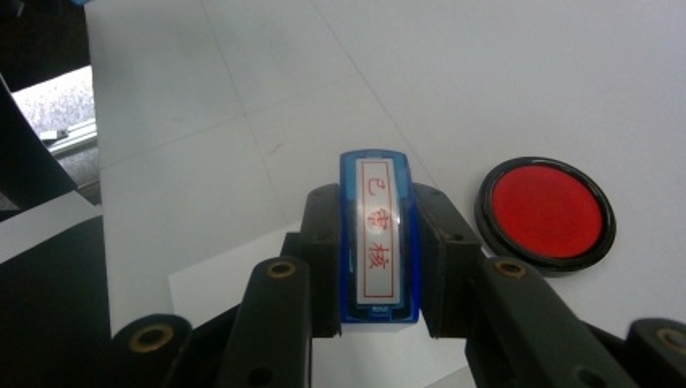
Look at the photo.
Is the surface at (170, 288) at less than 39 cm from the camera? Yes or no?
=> Yes.
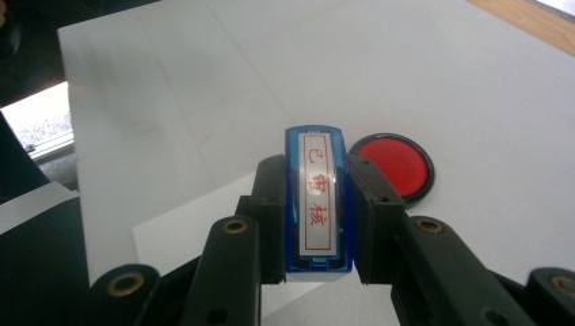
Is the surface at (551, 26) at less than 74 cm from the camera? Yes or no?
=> Yes.
